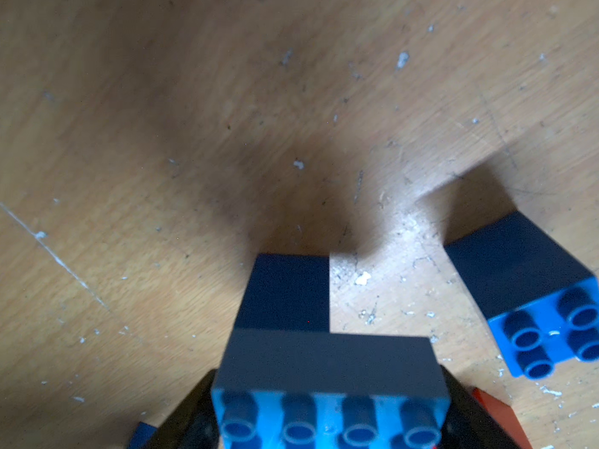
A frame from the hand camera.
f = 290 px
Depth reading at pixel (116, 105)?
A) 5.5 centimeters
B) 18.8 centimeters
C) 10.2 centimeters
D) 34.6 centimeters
C
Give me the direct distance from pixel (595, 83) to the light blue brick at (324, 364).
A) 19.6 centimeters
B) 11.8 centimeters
B
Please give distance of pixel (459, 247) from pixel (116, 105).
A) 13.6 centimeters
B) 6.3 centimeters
A
